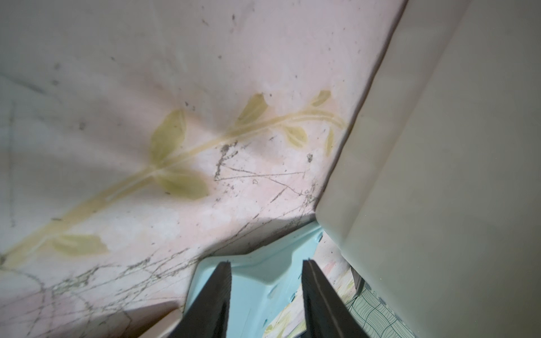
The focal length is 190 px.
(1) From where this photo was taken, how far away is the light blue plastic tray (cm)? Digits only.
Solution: 13.3
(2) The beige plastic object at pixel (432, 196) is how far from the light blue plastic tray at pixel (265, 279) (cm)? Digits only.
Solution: 11.9
